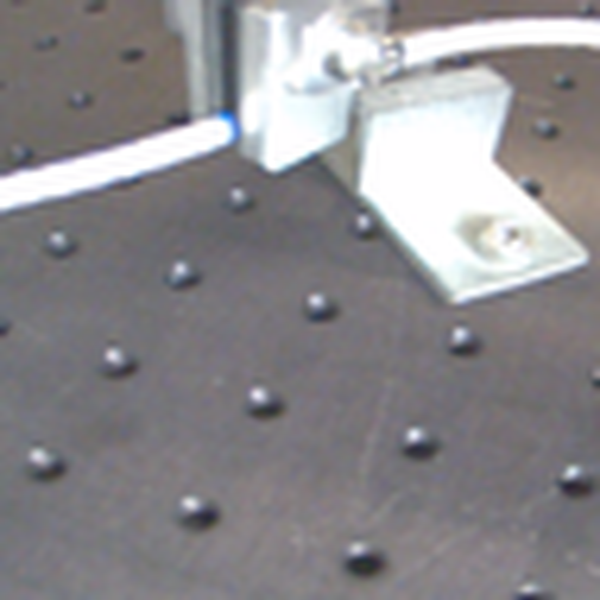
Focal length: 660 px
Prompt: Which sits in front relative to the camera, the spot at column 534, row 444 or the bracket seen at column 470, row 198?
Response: In the depth comparison of the spot at column 534, row 444 and the bracket seen at column 470, row 198, the closer one is the spot at column 534, row 444.

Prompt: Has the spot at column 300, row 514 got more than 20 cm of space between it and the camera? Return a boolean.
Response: False

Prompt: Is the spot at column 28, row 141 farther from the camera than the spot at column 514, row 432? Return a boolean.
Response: True

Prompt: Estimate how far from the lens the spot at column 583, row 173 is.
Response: The camera sees the spot at column 583, row 173 at a depth of 16.7 cm.

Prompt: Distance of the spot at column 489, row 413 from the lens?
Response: The depth at the spot at column 489, row 413 is 12.9 cm.

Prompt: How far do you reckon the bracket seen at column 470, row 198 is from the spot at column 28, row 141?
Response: The segment joining the bracket seen at column 470, row 198 and the spot at column 28, row 141 has a length of 9.0 cm.

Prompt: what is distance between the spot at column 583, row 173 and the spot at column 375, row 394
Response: From the spot at column 583, row 173 to the spot at column 375, row 394 it is 7.8 cm.

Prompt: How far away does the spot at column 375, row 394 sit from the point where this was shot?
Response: Measured from the camera, the spot at column 375, row 394 is 13.1 cm away.

